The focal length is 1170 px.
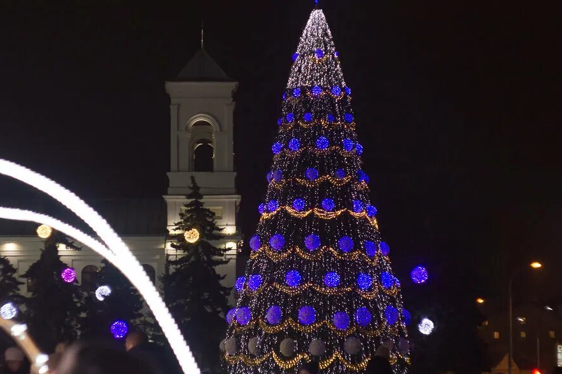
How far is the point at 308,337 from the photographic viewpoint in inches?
1329

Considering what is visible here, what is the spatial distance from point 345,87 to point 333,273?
18.3 feet

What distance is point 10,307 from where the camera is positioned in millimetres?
40673

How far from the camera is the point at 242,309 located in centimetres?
3424

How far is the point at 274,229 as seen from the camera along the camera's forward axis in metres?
35.0

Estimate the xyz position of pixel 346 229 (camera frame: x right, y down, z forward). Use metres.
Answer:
(1.93, 1.27, 34.54)

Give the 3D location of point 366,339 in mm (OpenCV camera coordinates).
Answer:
(2464, 4409, 33772)

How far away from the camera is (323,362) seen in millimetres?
33527

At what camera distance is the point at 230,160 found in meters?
66.1

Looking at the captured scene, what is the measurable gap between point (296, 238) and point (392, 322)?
12.7 feet

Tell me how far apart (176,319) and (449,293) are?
1185 centimetres

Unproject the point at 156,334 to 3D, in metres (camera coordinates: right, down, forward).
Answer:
(-5.76, 6.82, 53.88)

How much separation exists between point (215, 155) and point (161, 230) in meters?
11.1

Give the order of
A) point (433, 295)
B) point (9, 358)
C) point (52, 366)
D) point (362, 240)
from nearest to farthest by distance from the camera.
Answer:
point (52, 366) < point (9, 358) < point (362, 240) < point (433, 295)

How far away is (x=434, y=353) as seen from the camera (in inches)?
1716

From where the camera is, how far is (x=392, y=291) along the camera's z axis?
3387cm

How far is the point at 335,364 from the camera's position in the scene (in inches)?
1336

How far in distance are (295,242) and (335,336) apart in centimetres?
300

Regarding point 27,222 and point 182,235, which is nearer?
point 182,235

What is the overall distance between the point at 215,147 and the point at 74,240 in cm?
934

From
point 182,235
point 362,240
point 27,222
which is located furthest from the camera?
point 27,222

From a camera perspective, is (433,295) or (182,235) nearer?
(433,295)

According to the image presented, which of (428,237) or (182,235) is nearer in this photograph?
(428,237)
